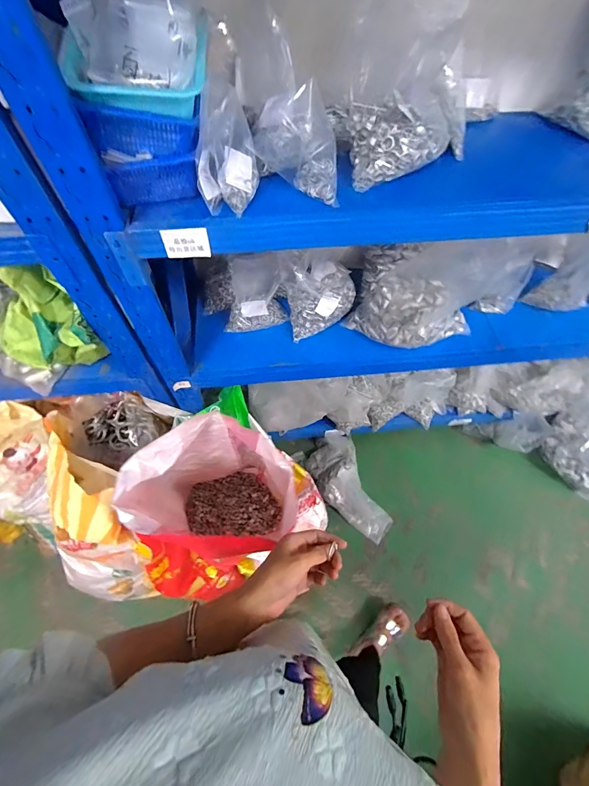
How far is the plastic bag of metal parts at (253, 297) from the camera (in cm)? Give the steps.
Edge pixels: (256, 253), (256, 330)
Real size ≈ 22.0 cm
Apparent size = 330 - 253 = 77 px
Focal length ≈ 350 px
Depth = focal length × real size / apparent size = 350 × 22.0 / 77 = 100.0 cm
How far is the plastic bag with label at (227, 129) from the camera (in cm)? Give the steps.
Edge pixels: (224, 21), (236, 214)
Real size ≈ 30.7 cm
Apparent size = √((236 - 224)² + (214 - 21)²) = 193 px
Depth = focal length × real size / apparent size = 350 × 30.7 / 193 = 55.7 cm
